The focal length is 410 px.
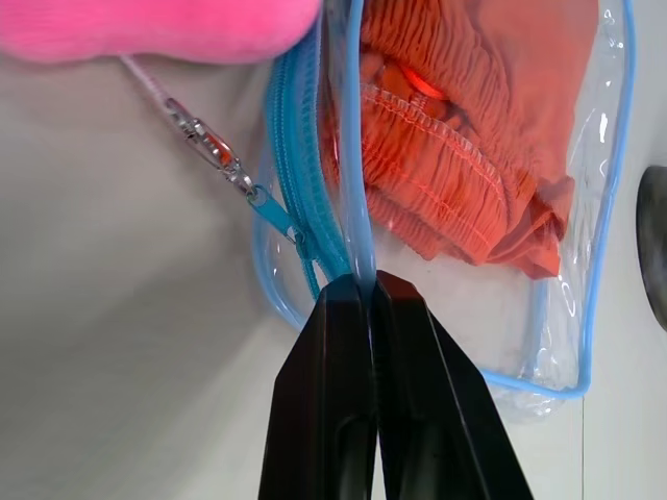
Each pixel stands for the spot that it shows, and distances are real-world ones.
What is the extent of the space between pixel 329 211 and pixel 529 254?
12.3 cm

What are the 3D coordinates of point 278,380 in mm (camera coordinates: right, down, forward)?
(-8, 21, 65)

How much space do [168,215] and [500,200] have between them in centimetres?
11.0

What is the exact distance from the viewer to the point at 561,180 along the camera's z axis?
177 millimetres

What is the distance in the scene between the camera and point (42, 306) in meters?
0.087

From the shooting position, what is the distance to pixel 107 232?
0.096 m

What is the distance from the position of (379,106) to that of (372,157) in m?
0.015

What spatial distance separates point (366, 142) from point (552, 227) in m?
0.110

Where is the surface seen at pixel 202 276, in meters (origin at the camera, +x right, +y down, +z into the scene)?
(-0.033, 0.007, 0.110)

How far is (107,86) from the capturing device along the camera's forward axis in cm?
9.6

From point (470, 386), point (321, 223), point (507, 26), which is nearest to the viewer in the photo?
point (470, 386)

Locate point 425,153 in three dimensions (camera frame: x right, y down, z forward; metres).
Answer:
(0.030, -0.029, 0.124)

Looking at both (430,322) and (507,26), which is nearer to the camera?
(430,322)

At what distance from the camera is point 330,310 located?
2.91 inches

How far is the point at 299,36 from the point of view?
9.8 centimetres

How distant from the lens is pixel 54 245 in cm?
8.9

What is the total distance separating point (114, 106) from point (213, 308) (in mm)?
56

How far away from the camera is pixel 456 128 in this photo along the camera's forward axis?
0.132 m

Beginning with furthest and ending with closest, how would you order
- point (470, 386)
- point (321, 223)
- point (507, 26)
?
point (507, 26)
point (321, 223)
point (470, 386)

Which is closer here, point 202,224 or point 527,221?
point 202,224

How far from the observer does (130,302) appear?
98 mm

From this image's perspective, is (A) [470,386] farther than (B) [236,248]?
No

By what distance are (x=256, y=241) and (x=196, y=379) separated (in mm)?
40
